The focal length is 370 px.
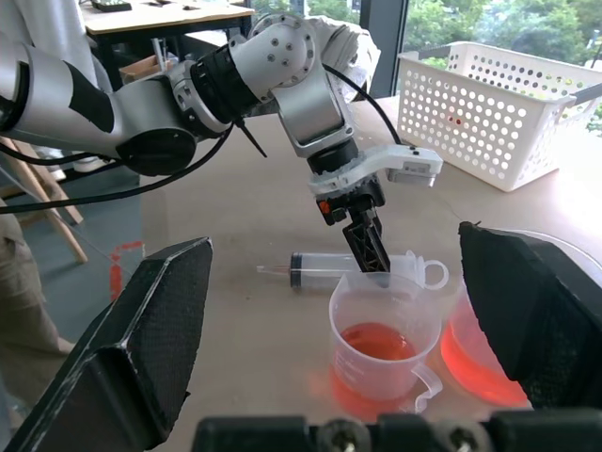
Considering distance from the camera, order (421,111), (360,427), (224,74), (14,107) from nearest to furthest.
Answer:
(360,427), (14,107), (224,74), (421,111)

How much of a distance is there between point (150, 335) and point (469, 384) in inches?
11.31

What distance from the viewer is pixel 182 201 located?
0.493 meters

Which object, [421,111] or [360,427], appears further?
[421,111]

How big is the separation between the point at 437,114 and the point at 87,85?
0.461 meters

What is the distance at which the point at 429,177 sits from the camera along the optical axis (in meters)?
0.299

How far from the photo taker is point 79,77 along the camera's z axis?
0.926 ft

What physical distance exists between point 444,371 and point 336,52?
0.985m

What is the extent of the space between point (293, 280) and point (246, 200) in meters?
0.166

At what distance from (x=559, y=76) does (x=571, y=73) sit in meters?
0.015

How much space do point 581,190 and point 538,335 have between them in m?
0.559

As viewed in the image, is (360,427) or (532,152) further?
(532,152)

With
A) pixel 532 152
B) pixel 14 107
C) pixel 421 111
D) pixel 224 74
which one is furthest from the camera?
pixel 421 111

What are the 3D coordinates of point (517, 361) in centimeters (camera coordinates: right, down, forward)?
(4.5, 2.7, 7.4)

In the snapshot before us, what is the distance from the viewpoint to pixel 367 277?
27.7 cm

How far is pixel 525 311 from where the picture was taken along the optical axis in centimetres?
7.2

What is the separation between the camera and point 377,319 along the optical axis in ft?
0.957

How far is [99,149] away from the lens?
0.304 meters

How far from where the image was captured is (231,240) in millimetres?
430

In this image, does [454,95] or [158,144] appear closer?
[158,144]

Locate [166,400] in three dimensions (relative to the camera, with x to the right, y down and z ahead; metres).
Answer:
(-0.025, 0.033, 0.070)

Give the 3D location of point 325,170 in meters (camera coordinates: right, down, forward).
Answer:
(0.026, -0.048, 0.323)

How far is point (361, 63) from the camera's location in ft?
3.587
